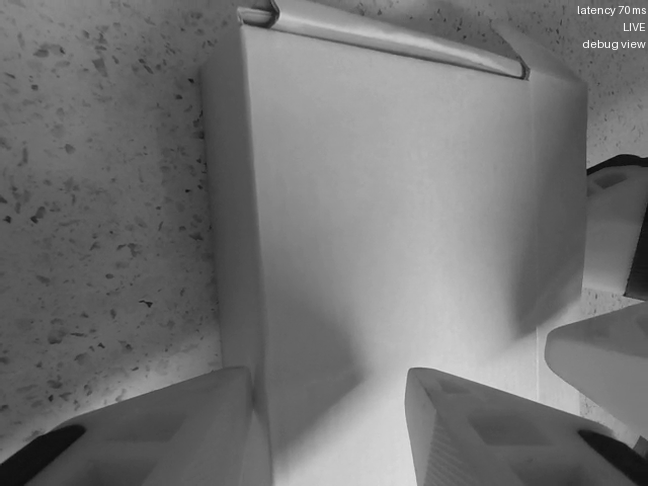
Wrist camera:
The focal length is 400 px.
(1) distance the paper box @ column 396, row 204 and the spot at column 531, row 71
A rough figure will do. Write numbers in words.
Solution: eight centimetres
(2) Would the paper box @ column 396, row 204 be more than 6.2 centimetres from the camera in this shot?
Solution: yes
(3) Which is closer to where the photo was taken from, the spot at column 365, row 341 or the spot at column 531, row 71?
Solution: the spot at column 365, row 341
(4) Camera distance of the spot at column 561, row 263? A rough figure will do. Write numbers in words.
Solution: fifteen centimetres
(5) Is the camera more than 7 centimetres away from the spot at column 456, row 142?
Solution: yes
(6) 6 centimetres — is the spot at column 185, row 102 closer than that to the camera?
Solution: no
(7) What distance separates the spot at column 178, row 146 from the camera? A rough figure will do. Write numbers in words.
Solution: eleven centimetres
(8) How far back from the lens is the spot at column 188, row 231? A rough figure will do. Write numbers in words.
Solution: eleven centimetres
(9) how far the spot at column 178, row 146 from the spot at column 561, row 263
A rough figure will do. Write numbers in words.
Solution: fourteen centimetres
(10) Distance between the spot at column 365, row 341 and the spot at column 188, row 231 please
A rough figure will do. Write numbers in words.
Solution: six centimetres
